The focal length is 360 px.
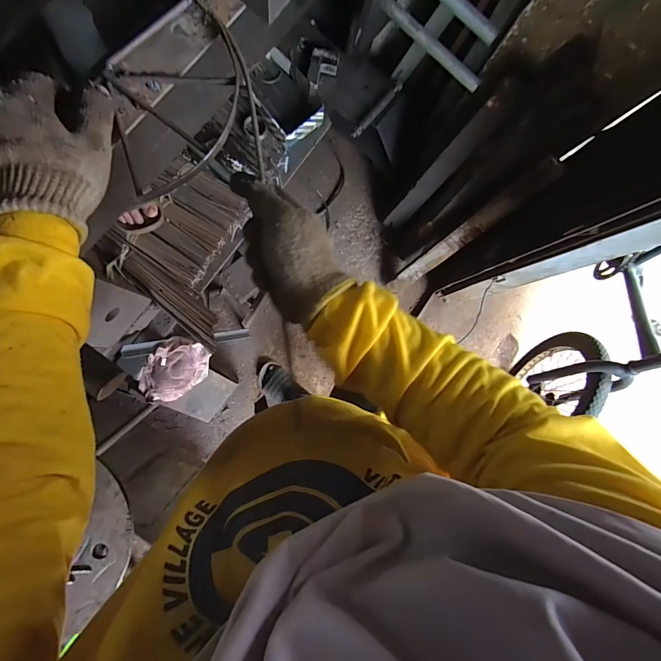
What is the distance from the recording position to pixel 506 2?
2.532 feet

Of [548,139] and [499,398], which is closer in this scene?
[499,398]

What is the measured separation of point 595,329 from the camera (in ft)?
3.931

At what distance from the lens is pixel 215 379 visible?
1.128 meters

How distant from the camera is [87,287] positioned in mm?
295

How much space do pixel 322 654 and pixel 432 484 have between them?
88mm

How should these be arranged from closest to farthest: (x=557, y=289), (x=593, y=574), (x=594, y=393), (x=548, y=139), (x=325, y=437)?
(x=593, y=574), (x=325, y=437), (x=548, y=139), (x=594, y=393), (x=557, y=289)

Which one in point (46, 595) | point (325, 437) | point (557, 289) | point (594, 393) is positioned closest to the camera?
point (46, 595)

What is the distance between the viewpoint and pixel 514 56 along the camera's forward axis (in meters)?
0.799

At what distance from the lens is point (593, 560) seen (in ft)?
0.480

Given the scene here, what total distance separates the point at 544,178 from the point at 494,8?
0.383 meters

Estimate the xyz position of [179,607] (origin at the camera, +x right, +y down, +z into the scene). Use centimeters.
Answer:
(-8.3, 15.2, 19.7)

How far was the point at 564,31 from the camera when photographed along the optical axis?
721 mm

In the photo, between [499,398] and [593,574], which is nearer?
[593,574]

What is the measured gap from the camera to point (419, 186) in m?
1.117

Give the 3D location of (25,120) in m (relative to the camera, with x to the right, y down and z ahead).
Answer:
(-0.227, -0.156, 0.268)

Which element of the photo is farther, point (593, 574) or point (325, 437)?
point (325, 437)

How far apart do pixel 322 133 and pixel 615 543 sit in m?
1.005

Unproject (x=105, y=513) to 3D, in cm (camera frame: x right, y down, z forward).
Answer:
(-26.0, 21.2, 41.7)

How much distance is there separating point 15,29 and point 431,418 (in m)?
0.717

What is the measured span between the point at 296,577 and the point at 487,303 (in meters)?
1.413

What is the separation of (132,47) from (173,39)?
37mm

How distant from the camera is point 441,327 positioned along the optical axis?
141.7 centimetres
